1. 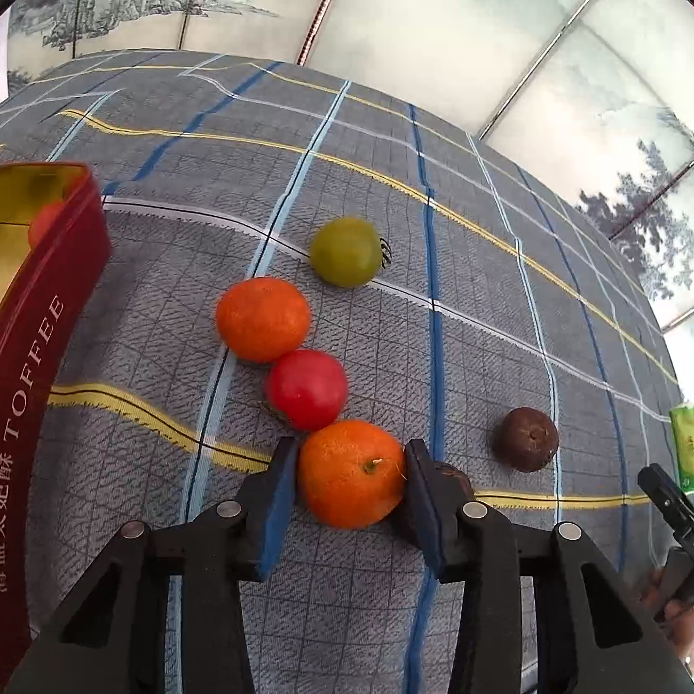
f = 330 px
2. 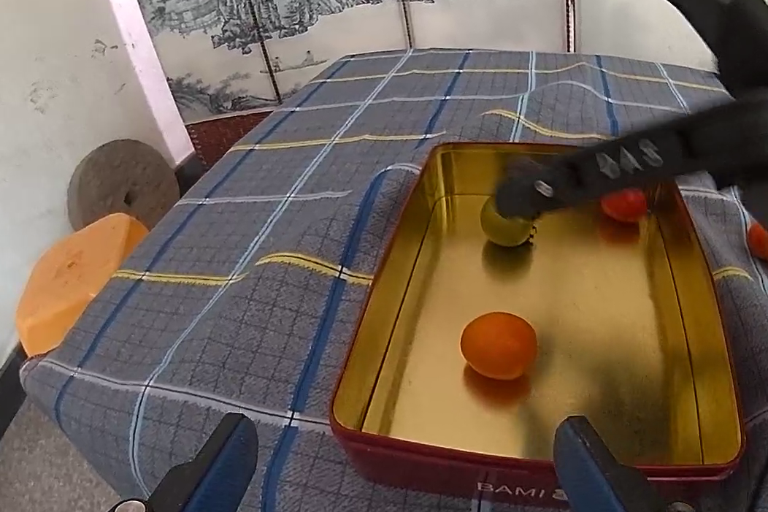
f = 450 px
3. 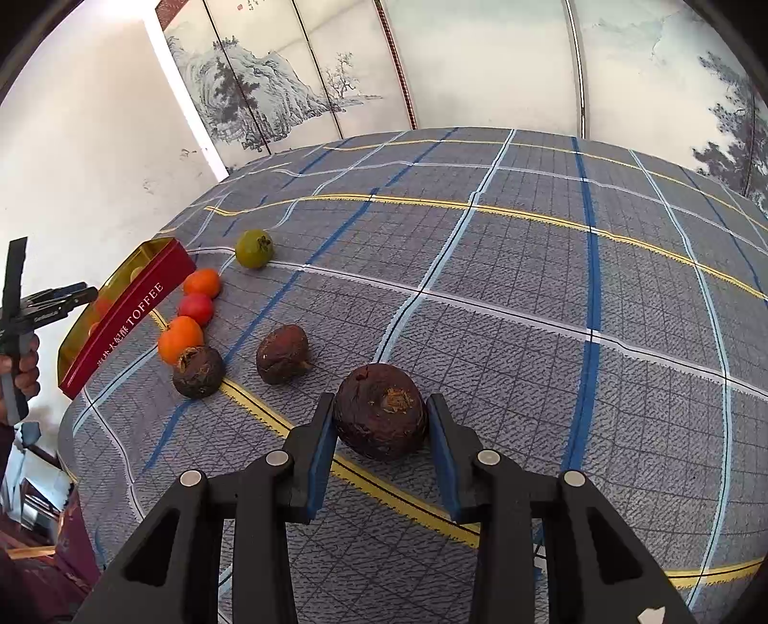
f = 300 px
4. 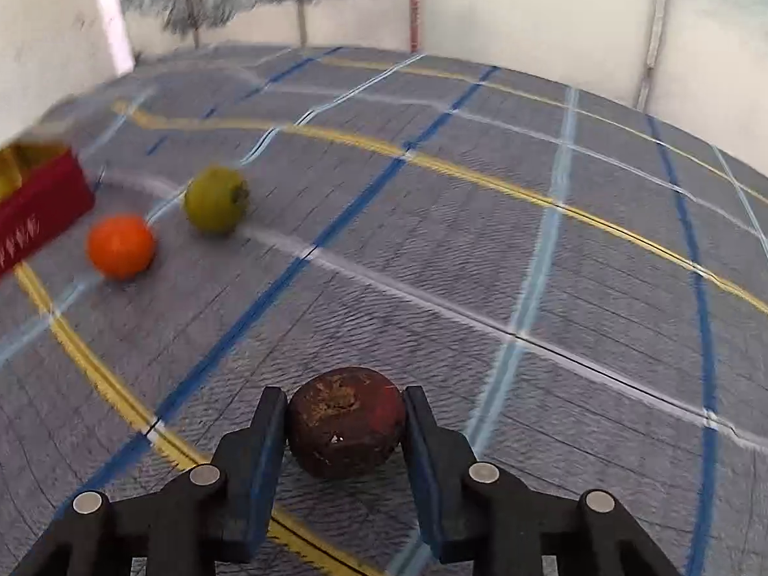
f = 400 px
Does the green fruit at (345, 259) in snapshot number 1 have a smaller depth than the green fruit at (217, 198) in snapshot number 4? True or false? true
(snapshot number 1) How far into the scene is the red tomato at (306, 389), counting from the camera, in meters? 0.114
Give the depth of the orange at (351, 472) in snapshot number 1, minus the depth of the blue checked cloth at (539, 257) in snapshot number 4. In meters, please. -0.085
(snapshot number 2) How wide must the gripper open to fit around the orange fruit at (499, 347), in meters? 0.039
